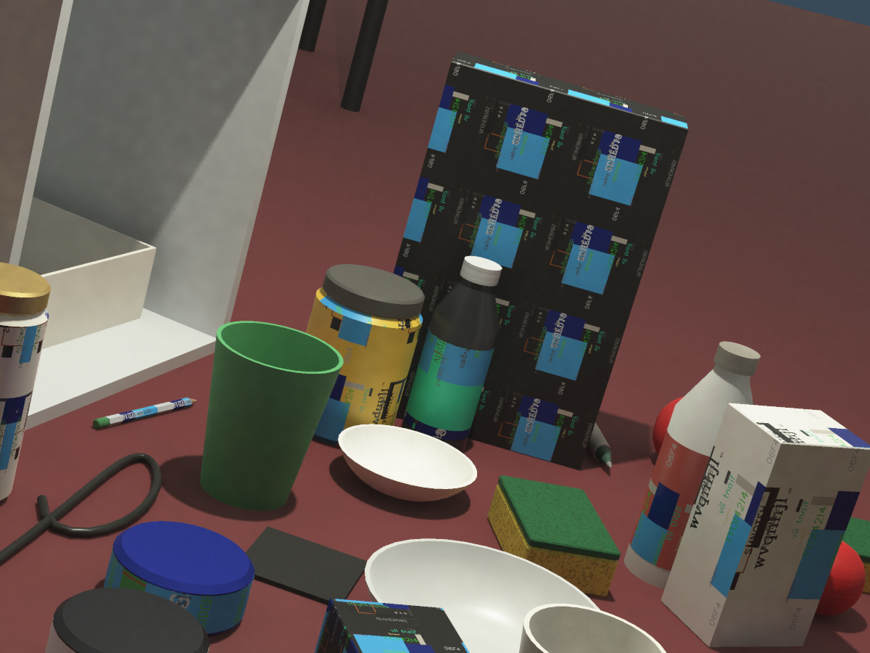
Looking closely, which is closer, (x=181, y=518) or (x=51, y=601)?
(x=51, y=601)

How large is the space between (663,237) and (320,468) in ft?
3.586

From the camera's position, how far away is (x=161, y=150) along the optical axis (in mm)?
1482

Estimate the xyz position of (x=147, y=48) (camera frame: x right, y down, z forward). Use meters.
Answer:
(-0.234, -0.226, 1.469)

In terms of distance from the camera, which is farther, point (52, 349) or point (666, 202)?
point (666, 202)

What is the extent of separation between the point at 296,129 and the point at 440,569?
126.6cm

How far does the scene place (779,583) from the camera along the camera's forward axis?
4.015 ft

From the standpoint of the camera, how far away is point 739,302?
211.8cm

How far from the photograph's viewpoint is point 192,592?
1.031m

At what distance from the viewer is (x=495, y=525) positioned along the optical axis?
1300 mm

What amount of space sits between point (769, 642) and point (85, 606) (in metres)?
0.501

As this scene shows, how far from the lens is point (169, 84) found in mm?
1468

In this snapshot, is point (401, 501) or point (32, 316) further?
point (401, 501)

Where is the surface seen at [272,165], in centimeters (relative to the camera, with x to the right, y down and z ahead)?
(-19.2, -19.1, 213.9)

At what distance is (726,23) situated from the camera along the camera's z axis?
4.978 metres

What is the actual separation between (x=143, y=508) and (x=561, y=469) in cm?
40.7

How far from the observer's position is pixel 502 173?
1.401 m

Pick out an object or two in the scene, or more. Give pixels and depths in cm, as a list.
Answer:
- bottle (456, 356): 138.6 cm
- pencil (142, 413): 132.2 cm
